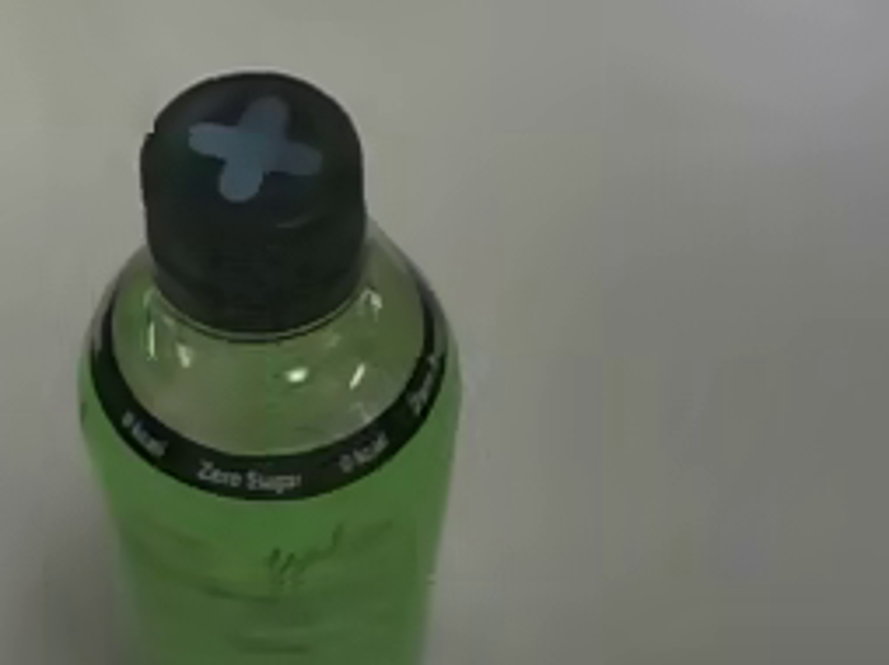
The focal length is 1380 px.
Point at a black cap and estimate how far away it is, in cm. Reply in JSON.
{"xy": [253, 197], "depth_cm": 17.8}
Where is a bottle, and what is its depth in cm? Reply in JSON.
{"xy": [271, 432], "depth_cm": 20.3}
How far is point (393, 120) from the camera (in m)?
0.460
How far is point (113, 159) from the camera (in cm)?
45.4
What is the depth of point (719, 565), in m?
0.367
